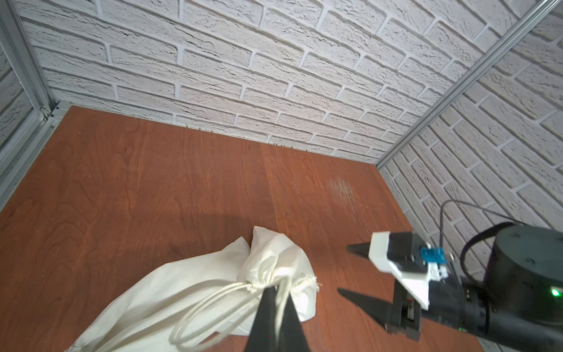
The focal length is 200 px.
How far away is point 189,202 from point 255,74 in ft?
1.200

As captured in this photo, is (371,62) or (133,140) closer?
(133,140)

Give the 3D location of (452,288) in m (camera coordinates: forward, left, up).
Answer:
(0.232, -0.206, -0.118)

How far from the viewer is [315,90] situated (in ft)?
2.027

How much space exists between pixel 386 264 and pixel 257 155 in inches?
19.65

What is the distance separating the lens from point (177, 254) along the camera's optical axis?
39.5 cm

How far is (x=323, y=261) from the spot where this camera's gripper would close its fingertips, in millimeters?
459

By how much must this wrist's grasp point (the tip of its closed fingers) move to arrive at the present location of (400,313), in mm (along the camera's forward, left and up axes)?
(142, -148, -99)

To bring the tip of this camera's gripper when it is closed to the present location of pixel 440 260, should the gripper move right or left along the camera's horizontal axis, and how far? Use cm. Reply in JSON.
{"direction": "right", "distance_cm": 17.4}

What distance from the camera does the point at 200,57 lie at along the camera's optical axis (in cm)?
49.4

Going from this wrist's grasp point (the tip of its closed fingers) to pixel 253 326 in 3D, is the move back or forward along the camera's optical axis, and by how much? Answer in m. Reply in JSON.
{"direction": "back", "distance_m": 0.028}

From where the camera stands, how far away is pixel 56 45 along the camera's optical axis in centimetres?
42.7

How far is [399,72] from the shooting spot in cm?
62.7

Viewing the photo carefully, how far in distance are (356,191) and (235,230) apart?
1.576ft

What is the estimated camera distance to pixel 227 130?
66.4 centimetres

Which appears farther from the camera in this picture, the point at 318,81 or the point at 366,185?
the point at 366,185

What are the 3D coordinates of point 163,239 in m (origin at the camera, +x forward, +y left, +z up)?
(0.402, 0.232, -0.111)

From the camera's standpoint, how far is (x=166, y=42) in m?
0.461

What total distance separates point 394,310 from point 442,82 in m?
0.778

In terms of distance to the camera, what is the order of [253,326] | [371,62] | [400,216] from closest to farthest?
[253,326] < [371,62] < [400,216]

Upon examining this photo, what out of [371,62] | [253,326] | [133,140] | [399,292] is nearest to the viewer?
[253,326]

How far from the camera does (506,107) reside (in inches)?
23.67

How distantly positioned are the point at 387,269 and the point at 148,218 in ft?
1.433

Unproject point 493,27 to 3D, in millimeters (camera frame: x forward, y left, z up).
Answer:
(577, -632, 421)

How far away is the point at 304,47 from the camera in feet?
1.712

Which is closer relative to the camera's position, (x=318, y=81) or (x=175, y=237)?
(x=175, y=237)

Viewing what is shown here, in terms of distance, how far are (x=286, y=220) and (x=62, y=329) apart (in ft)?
1.429
